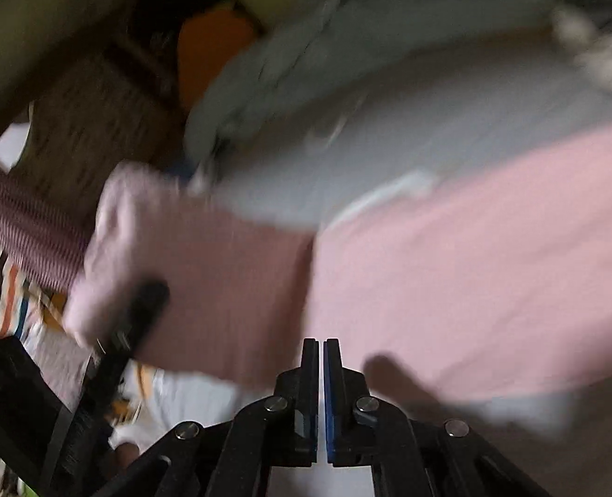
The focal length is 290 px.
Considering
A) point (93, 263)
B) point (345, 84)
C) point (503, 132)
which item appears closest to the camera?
point (93, 263)

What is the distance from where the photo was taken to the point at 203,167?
0.629 m

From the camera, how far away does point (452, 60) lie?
0.296 metres

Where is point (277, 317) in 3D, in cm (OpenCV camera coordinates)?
(-2.1, 5.0, 20.4)

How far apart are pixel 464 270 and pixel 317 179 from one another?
8.79 inches

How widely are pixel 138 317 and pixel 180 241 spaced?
0.057 m

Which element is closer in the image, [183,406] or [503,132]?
[503,132]

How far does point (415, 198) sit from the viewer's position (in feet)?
0.660

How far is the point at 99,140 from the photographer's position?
0.896 m

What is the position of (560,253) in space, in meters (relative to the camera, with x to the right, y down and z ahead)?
(0.129, -0.001, 0.103)

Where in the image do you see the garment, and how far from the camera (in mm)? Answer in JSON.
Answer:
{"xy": [484, 262], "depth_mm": 135}

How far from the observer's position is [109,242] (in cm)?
14.1

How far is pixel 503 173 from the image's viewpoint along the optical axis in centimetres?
15.2

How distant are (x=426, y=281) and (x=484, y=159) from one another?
4.33 inches

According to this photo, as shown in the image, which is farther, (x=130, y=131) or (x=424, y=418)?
(x=130, y=131)

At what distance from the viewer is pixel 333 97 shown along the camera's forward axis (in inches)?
19.65

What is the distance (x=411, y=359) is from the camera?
0.135 m

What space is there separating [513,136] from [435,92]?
0.146 metres
